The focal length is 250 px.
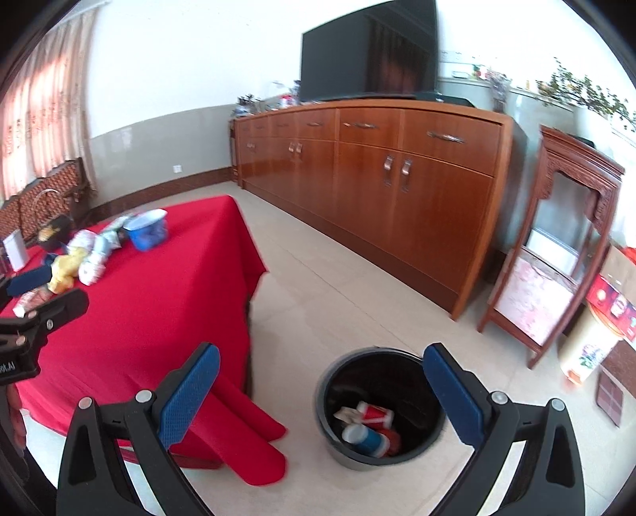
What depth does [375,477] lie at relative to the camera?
41.7 cm

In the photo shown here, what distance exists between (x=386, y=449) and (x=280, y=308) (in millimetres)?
628

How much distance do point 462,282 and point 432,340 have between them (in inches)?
9.53

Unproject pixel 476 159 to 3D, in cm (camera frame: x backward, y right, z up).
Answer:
(-58.8, 48.8, 36.0)

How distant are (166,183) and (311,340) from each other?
258.7 cm

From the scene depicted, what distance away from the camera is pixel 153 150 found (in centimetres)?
195.8

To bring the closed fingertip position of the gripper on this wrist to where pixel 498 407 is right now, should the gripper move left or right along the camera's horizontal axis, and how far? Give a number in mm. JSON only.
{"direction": "right", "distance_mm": 57}

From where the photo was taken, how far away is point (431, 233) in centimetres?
83.9

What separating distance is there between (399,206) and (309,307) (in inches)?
21.02

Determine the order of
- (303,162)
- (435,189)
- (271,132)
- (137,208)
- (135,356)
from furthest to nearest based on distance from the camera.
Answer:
(137,208) > (271,132) > (303,162) > (435,189) > (135,356)

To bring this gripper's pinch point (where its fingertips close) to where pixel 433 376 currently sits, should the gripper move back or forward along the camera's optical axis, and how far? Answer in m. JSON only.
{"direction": "back", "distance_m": 0.037}

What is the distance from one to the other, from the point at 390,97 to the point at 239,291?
121.3 cm

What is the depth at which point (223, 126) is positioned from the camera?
7.480 feet

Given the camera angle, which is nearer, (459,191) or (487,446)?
(487,446)

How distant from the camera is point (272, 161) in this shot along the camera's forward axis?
1634mm

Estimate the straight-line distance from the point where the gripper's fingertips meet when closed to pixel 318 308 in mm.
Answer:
798

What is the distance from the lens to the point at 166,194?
2.309 metres

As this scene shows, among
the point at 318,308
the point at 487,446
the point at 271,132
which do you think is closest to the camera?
the point at 487,446

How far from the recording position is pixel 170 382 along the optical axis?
70 mm

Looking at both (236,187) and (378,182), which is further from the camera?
(236,187)

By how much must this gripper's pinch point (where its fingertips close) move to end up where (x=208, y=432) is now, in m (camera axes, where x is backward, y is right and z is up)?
(-0.131, -0.157, -0.183)

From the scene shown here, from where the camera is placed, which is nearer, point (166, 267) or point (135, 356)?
point (135, 356)

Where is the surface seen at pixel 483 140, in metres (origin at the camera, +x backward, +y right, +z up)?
(-0.537, 0.500, 0.411)

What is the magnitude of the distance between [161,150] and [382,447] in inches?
119.17

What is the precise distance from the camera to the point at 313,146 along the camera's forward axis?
121.7 cm

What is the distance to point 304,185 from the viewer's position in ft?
4.638

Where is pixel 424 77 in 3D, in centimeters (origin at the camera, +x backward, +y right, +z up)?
(-78.4, 48.8, 92.0)
